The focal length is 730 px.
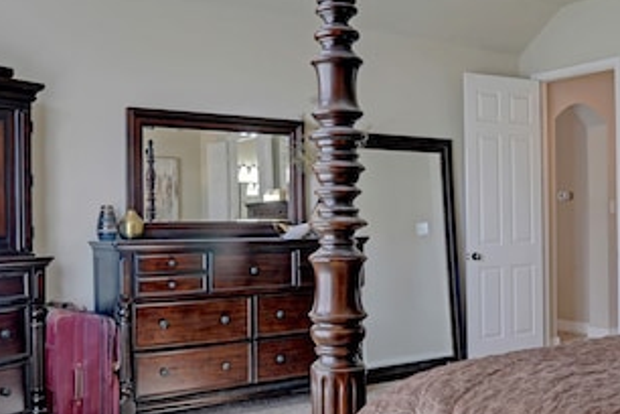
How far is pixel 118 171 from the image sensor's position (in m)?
4.47

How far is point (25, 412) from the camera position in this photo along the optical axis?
368cm

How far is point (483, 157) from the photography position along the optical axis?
18.1ft

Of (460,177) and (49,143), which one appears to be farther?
(460,177)

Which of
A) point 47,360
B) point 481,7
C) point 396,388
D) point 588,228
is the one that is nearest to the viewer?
point 396,388

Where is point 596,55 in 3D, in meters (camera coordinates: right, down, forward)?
(2.19, -1.15, 5.41)

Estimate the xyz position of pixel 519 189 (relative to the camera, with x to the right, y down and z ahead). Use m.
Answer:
(1.68, -0.14, 5.68)

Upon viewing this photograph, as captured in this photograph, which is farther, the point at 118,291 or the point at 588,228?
the point at 588,228

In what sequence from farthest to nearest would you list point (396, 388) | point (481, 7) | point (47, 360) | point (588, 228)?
point (588, 228) → point (481, 7) → point (47, 360) → point (396, 388)

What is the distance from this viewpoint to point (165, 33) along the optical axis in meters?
4.65

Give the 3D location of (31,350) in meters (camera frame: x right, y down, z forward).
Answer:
(-1.35, 0.70, 3.71)

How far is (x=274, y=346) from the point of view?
172 inches

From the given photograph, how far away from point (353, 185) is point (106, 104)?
329 cm

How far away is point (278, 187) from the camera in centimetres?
498

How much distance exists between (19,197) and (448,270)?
314cm

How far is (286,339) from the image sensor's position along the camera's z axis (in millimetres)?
4418

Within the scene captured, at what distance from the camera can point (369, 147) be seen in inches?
207

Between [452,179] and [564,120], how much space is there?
2011 mm

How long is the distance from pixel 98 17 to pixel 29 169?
1.10m

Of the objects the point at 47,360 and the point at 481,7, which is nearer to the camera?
the point at 47,360

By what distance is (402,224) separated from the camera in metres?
5.44

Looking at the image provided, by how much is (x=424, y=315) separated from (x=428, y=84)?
1.79 metres

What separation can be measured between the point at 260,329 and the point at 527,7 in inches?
129
